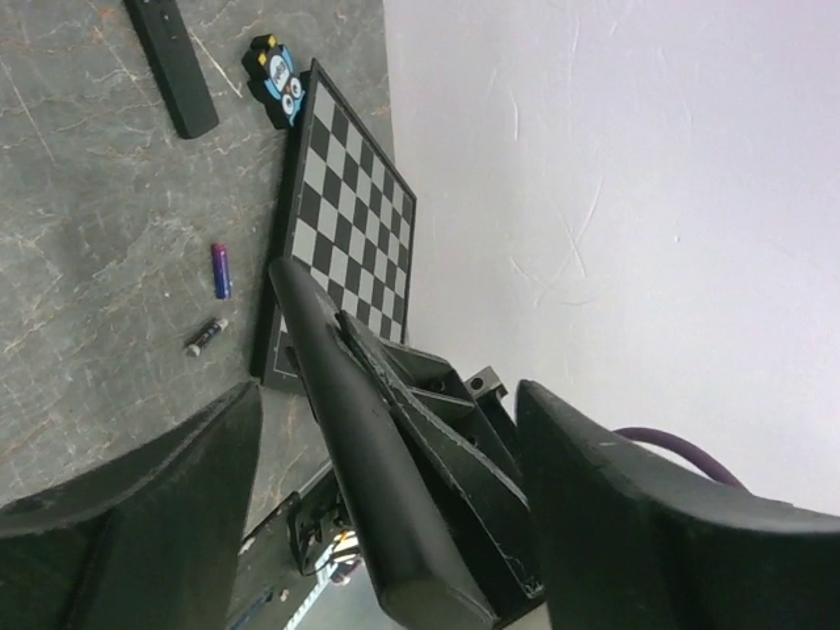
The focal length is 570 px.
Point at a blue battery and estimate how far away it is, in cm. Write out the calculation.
Position in the image: (219, 259)
Edge pixels: (218, 243), (224, 297)
Size in the image = sqrt((224 - 218)**2 + (297 - 243)**2) = 54 px
Real size ~ 4.3 cm
Distance from the camera = focal length * real size / size in the image = 570 * 4.3 / 54 = 45.4 cm
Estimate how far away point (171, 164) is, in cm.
40.3
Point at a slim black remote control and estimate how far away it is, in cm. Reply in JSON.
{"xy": [177, 53], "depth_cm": 39.2}
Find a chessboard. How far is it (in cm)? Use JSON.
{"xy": [348, 197], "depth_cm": 61.5}
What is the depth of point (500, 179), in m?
0.788
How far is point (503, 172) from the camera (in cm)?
78.5
